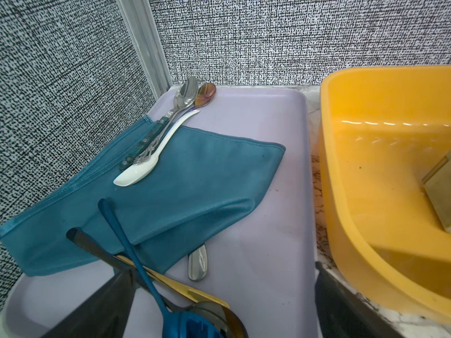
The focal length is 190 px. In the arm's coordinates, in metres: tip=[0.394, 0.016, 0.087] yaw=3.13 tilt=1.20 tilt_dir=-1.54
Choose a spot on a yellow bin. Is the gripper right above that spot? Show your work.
Yellow bin: pixel (397, 114)
Spot straight below the gripper: (228, 305)
Gap right in the image ≈ 0.228 m
Gap up in the image ≈ 0.192 m
Image right, in the arm's axes = (cos(yaw), sin(yaw)) = (cos(3.13), sin(3.13)) = (-1.000, 0.012)
Image up, in the arm's axes = (-sin(yaw), cos(yaw)) = (-0.012, -1.000)
Move = gap right · image right + gap up · image up = 0.228 · (-1.000, 0.012) + 0.192 · (-0.012, -1.000) = (-0.230, -0.189) m
New position = tip + move = (0.394, 0.016) + (-0.230, -0.189) = (0.164, -0.173) m
Length of the move = √((-0.230)² + (-0.189)²) = 0.298 m
Lined up (within 0.02 m)? 0.298 ≥ 0.02, so no
